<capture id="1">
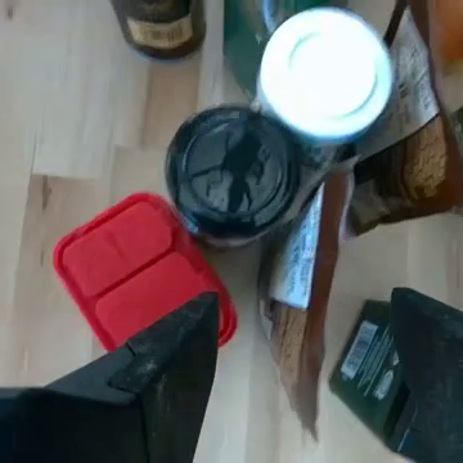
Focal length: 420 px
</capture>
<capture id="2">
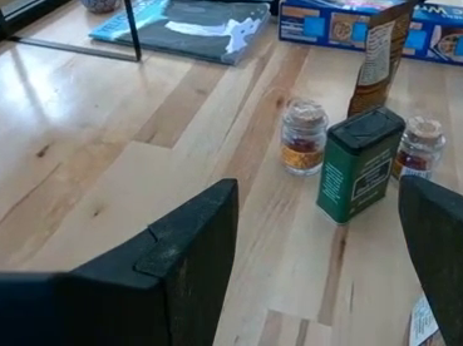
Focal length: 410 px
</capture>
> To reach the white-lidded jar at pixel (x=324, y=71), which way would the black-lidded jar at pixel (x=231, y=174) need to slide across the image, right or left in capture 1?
right
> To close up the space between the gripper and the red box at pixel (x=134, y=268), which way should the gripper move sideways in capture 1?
left
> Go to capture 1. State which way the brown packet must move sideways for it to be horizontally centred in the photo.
left
